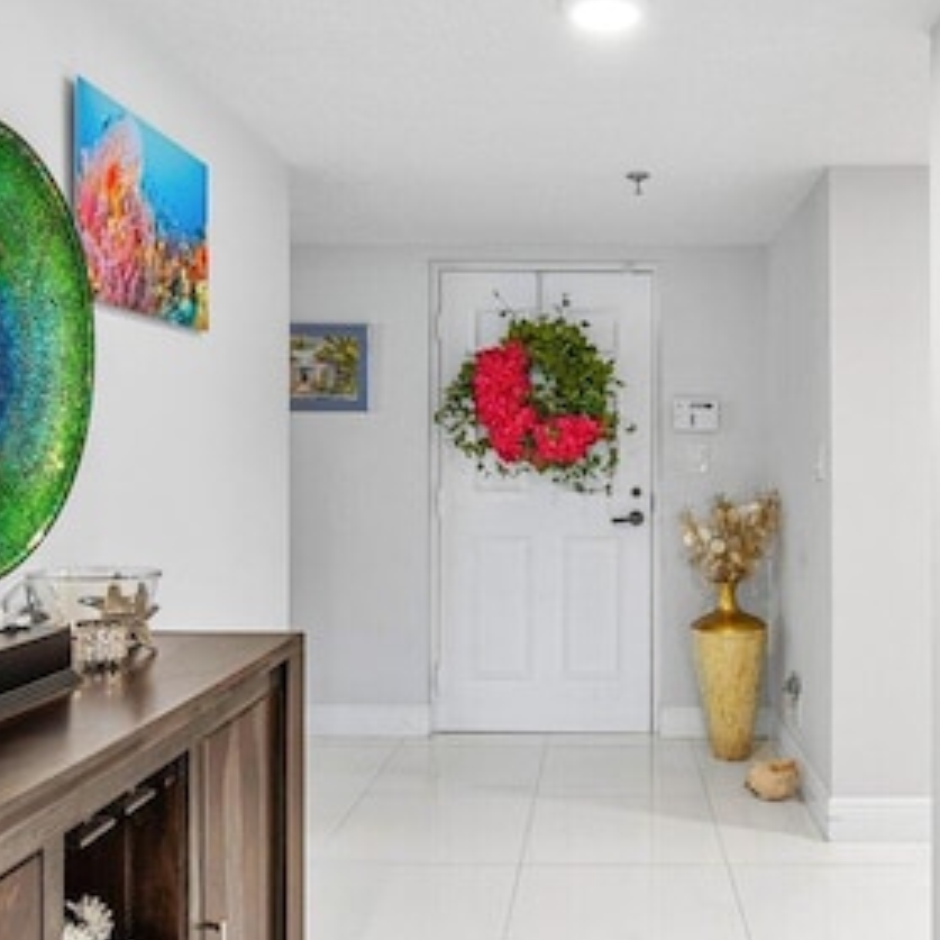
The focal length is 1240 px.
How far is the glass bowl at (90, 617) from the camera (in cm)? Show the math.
Opposite edges: (27, 584), (159, 584)
Physical size ≈ 21.6 cm
Size in the image = 159 - 27 = 132 px
Distance from the camera = focal length · physical size / size in the image = 1240 · 21.6 / 132 = 202.9 cm
